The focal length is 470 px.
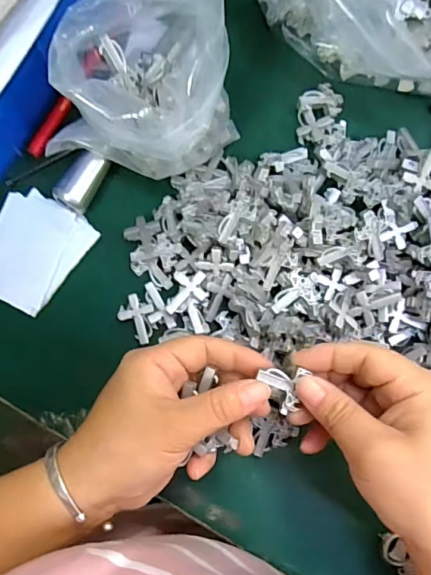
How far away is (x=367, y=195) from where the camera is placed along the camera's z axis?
13.01 inches

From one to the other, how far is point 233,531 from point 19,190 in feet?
0.926

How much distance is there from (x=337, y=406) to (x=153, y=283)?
0.507ft

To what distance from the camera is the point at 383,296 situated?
30.7 cm

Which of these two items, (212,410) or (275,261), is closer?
(212,410)

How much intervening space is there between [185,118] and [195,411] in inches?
6.27

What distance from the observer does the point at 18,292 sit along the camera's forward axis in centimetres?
33.1

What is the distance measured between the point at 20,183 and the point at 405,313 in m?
0.284

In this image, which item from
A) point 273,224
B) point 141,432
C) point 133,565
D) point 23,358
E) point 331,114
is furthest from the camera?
point 23,358

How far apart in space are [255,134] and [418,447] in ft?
0.800

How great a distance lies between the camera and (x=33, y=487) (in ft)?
0.743

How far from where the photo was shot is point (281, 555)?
29.5cm

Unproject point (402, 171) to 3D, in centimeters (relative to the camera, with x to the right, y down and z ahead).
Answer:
(12.6, -7.6, 33.3)

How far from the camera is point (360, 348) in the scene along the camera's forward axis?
0.812 feet

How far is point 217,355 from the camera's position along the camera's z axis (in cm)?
26.2

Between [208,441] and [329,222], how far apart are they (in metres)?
0.165

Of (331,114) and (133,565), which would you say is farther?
(331,114)

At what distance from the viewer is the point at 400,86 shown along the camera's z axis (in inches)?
14.25

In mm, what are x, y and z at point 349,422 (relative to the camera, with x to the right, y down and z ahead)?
(68, 68, 229)

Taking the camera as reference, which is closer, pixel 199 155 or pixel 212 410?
pixel 212 410

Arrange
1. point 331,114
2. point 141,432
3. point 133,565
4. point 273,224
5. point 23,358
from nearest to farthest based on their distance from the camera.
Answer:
point 133,565
point 141,432
point 273,224
point 331,114
point 23,358

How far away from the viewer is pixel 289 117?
0.362 m

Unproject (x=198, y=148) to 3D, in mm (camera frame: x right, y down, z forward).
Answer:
(-11, -88, 324)
